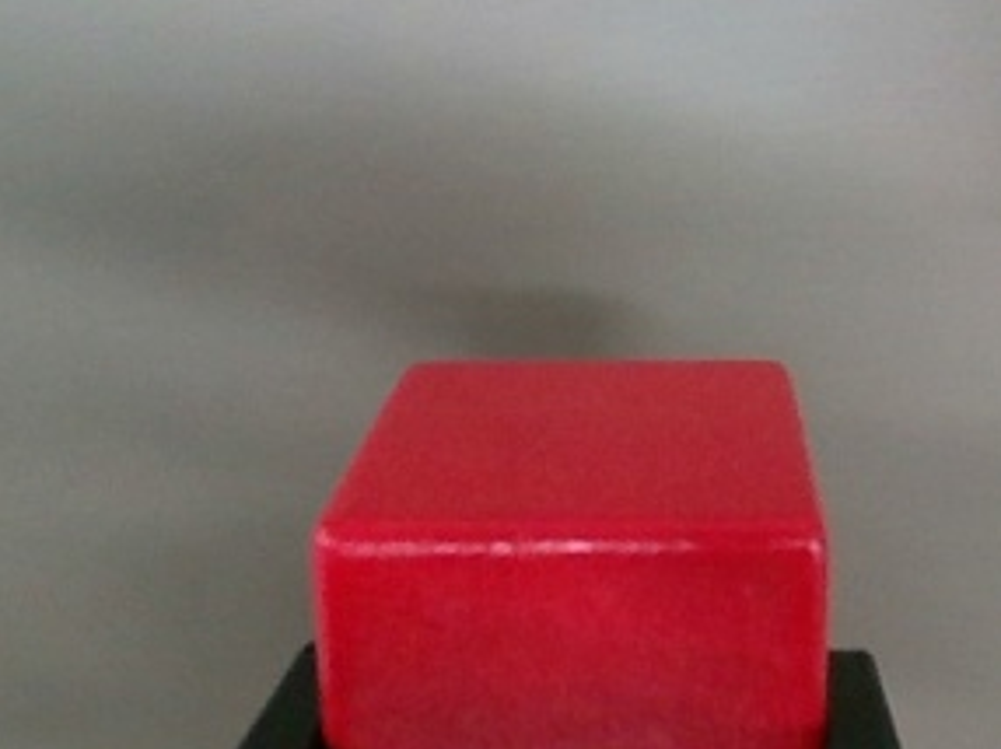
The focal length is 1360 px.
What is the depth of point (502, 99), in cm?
23.0
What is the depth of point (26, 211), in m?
0.225
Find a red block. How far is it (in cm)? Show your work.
Pixel: (568, 551)
Opposite edges: (320, 661), (824, 661)
Apparent span = 824 − 320 = 504 px
True span ≈ 5.0 cm
Depth = focal length × true span ÷ apparent span = 1360 × 5.0 ÷ 504 = 13.5 cm
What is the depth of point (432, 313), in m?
0.235
